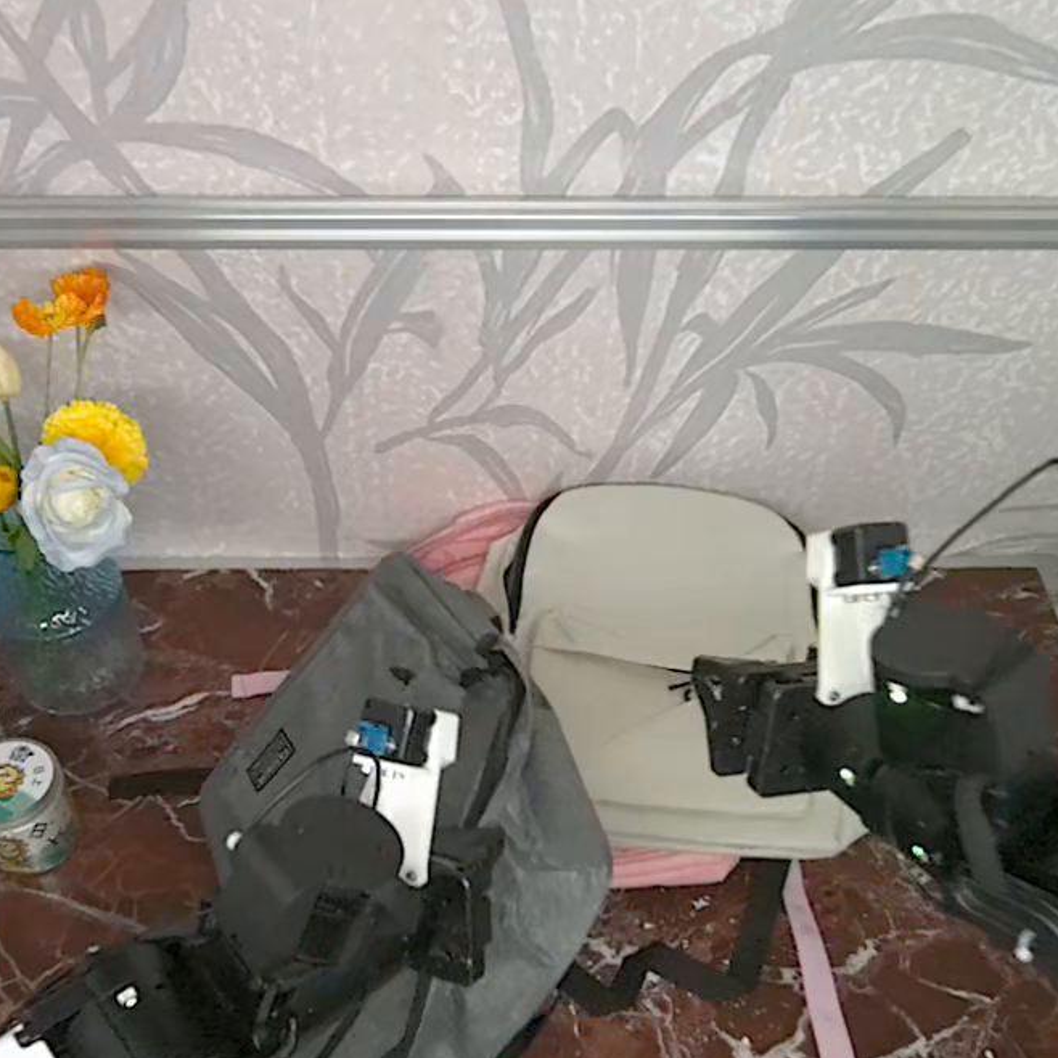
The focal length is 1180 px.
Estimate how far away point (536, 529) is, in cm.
114.2
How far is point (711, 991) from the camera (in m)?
0.944
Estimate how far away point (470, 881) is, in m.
0.594
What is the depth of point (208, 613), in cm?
120.2
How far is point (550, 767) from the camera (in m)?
0.775
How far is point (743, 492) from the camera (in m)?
1.203
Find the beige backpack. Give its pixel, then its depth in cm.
(623, 608), 109.6 cm
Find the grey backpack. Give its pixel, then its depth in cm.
(441, 1050), 72.1 cm
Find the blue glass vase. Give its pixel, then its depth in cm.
(66, 640), 104.3 cm
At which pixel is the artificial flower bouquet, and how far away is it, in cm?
(66, 487), 81.7 cm
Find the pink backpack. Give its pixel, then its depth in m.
(468, 544), 1.186 m
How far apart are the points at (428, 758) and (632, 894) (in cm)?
43.6
